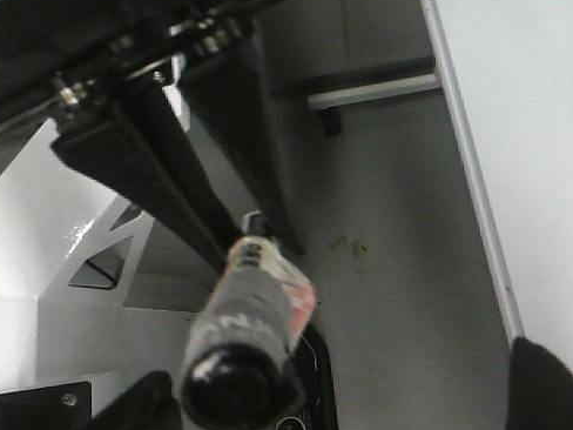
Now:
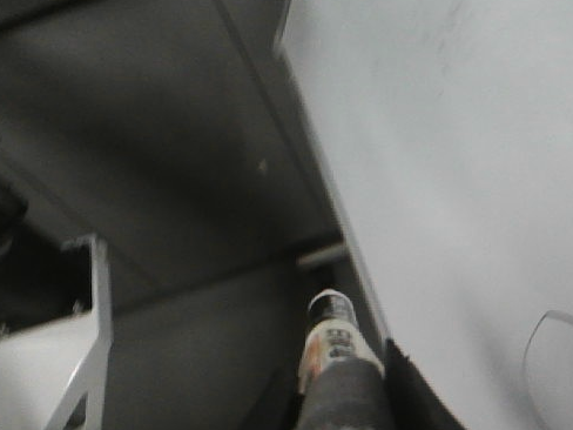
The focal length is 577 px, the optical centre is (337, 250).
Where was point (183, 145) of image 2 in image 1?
out of view
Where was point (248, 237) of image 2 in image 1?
[262, 72]
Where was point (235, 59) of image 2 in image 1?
out of view
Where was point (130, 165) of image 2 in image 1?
out of view
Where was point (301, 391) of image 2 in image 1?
on the gripper
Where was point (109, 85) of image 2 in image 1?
out of view
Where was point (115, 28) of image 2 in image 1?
out of view
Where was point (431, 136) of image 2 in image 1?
out of view
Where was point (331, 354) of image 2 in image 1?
moved
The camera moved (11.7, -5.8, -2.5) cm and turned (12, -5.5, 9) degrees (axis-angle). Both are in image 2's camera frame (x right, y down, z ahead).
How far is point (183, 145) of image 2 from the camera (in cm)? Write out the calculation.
In image 1: out of view, so can't triangulate
Depth: about 94.0 cm
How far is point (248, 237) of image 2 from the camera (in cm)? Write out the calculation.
In image 1: (262, 72)
Lens distortion: small
Without the rotation = (262, 72) rotated by (-12, 5.5, -9) degrees = (303, 208)
Disparity in x = 303 - 248 = 55 px
Pixels from centre = 303 - 337 = -34 px
Depth = (focal length * move right - pixels from centre * move ahead) / disparity = (577 * 11.7 - (-34) * (-2.5)) / 55 = (6750.9 - 85) / 55 = 6665.9 / 55 = 121.2 cm
